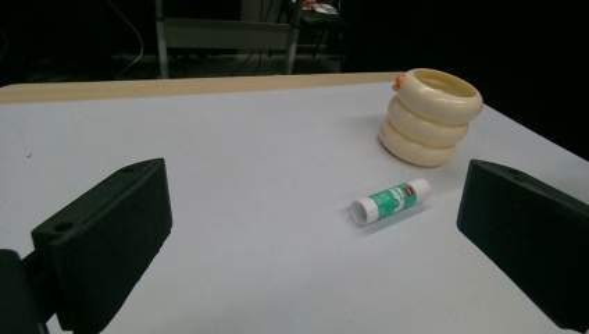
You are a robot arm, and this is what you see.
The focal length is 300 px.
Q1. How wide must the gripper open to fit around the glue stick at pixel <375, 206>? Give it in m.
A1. 0.023 m

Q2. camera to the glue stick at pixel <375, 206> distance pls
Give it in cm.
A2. 28.8 cm

